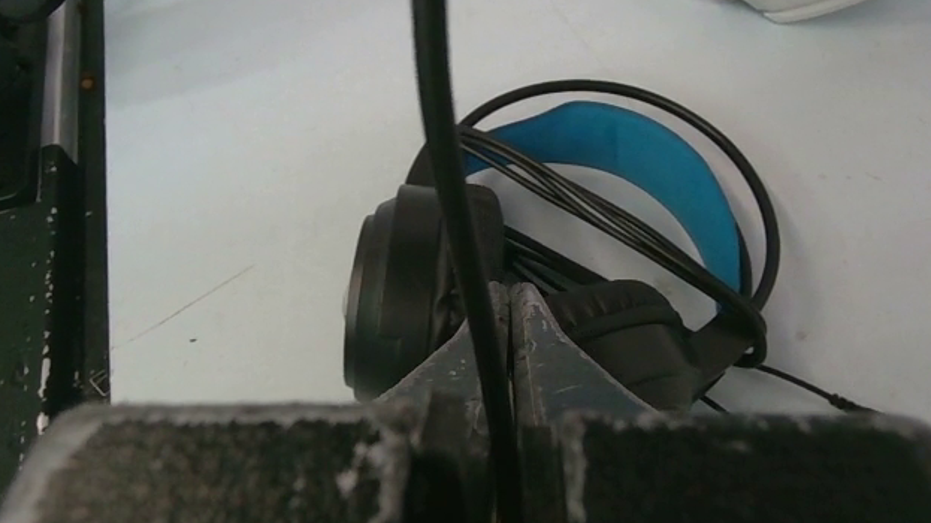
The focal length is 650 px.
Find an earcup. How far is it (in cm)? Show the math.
Position in the image: (619, 320)
Edges: (583, 287), (696, 390)
Span in the image = √((696 − 583)² + (390 − 287)²) = 153 px
Physical span ≈ 5.6 cm
Depth = focal length × physical span / span in the image = 650 × 5.6 / 153 = 23.8 cm
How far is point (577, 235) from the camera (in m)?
0.347
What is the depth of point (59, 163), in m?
0.375
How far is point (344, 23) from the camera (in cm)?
44.2
